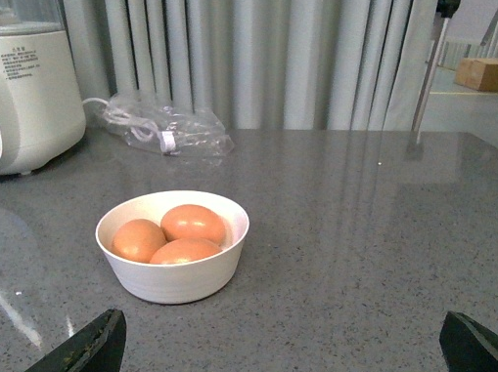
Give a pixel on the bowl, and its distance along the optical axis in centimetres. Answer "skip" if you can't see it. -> [172, 278], 26.8 centimetres
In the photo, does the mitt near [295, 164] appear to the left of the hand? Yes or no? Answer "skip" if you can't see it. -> skip
